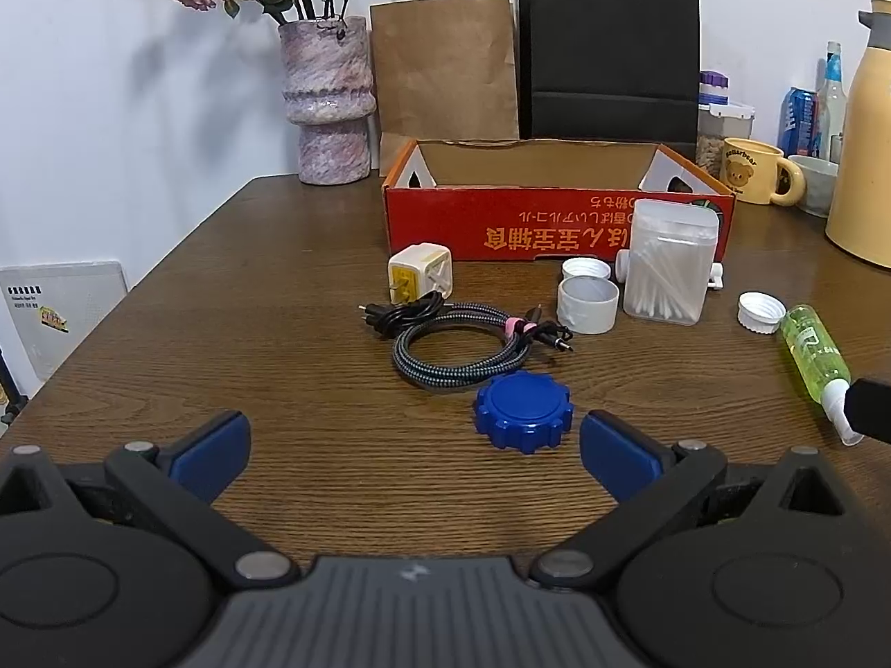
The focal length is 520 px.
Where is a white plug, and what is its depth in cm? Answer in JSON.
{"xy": [420, 276], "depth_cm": 37.7}
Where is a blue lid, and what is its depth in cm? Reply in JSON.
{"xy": [524, 412], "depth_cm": 26.1}
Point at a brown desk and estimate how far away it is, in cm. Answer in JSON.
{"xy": [294, 323], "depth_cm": 39.0}
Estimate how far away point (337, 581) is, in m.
0.055
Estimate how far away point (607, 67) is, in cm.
63.3
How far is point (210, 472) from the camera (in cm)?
11.1
